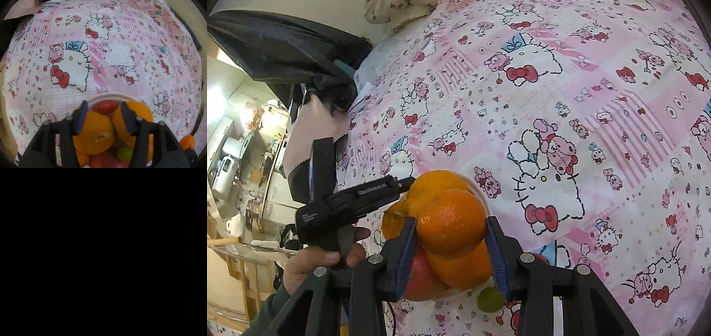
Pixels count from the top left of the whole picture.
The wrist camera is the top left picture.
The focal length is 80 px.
From the lens, the red tomato located at (106, 106) is about 139 millimeters away.
From the lens, the spot at pixel (160, 84) is about 214 millimeters away.
From the lens, the spot at pixel (63, 71) is about 162 millimeters away.
From the lens, the white bowl located at (111, 95) is about 156 millimeters away.
